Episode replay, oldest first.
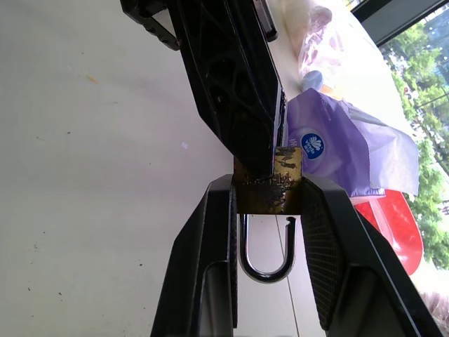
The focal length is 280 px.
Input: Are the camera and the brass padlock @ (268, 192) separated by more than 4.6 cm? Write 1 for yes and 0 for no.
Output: 1
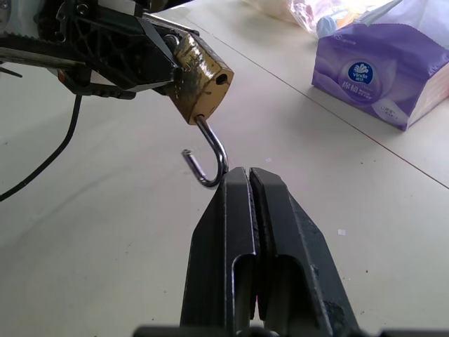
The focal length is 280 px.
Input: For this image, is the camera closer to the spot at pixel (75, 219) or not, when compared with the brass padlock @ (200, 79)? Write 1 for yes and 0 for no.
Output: 0
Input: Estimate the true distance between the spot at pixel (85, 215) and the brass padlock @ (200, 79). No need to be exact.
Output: Around 19 cm
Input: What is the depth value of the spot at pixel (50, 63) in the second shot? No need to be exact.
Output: Around 13 cm
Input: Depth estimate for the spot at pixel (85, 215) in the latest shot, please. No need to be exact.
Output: Around 26 cm
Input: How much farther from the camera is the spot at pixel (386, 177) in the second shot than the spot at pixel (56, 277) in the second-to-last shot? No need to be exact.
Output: 11 cm
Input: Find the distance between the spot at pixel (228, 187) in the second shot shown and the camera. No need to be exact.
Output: Around 8 cm
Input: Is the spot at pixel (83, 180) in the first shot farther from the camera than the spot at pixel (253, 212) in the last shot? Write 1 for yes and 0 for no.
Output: 1
